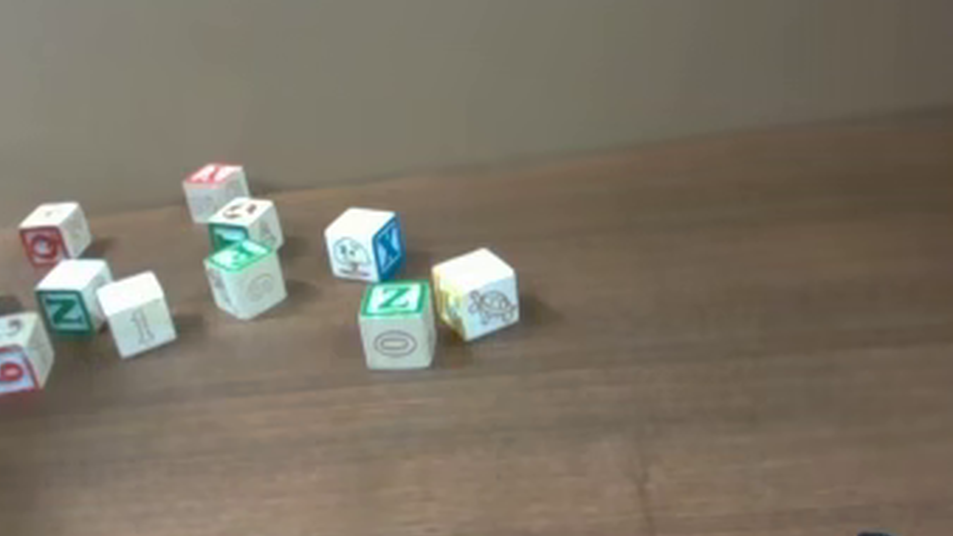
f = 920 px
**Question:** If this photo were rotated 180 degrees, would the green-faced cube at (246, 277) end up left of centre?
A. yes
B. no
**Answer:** B

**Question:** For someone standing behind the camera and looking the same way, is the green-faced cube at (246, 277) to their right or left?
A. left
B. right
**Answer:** A

